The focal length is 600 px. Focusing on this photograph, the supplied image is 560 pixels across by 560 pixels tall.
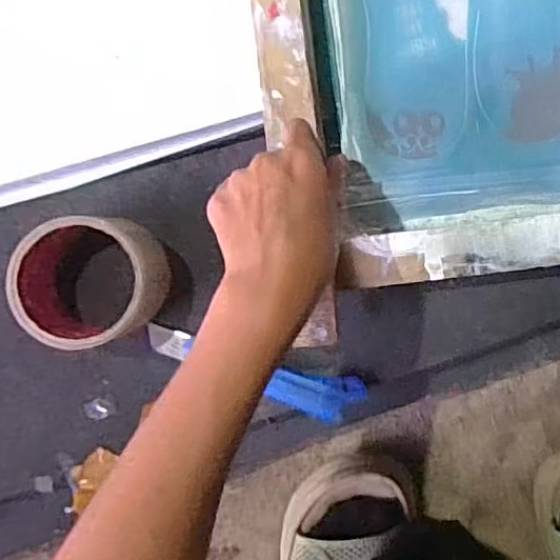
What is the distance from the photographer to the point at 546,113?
1.317 ft

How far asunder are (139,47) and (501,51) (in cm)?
29.8

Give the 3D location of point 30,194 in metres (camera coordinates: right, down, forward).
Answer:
(-0.173, -0.067, 0.491)

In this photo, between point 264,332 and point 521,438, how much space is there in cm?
30.6

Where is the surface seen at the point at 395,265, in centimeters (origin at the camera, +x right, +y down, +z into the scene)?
(8.1, -1.0, 40.8)

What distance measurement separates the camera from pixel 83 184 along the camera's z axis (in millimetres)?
499

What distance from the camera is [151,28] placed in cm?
51.3

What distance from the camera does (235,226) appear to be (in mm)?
332

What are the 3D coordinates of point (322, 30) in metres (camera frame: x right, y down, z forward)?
(0.033, -0.188, 0.437)

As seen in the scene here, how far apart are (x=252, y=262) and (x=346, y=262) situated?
11.6cm

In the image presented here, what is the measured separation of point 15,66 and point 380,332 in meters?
0.352

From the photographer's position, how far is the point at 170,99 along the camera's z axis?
54.5 centimetres

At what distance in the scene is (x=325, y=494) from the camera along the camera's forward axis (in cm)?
50.1

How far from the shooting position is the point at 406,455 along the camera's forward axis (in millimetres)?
512

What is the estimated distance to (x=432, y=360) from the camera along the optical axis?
44.1 centimetres

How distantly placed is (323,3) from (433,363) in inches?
11.08

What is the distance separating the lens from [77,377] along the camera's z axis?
48.3cm
